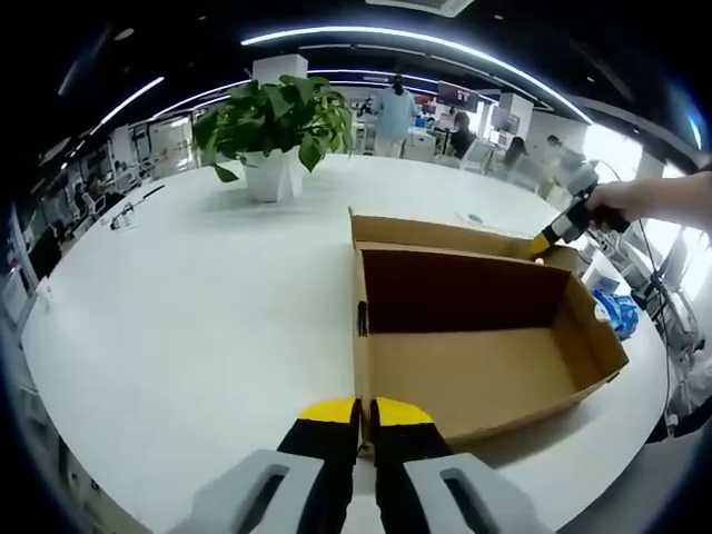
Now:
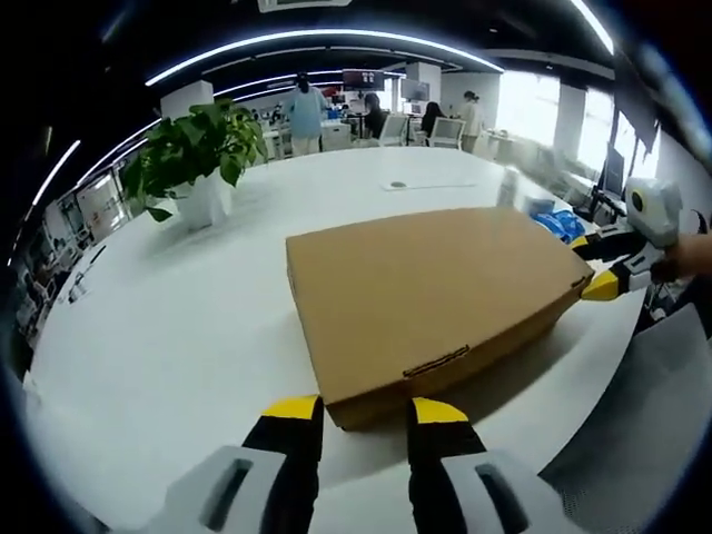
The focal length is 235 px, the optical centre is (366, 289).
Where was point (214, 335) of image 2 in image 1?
[247, 325]
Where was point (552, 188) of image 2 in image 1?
[612, 258]
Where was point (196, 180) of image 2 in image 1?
[271, 153]
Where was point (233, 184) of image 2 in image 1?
[309, 168]
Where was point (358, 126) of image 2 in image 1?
[443, 141]
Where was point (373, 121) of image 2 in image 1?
[458, 141]
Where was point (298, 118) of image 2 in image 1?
[387, 117]
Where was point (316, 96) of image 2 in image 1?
[408, 100]
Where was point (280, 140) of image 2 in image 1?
[364, 134]
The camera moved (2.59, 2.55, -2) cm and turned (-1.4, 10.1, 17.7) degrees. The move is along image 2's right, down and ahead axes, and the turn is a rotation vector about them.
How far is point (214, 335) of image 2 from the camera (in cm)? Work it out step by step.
In image 1: (247, 325)
Lens distortion: too large to triangulate
Estimated depth ≈ 23.4 cm
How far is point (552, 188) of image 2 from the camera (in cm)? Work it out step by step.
In image 1: (612, 258)
Lens distortion: too large to triangulate
Estimated depth ≈ 177.7 cm
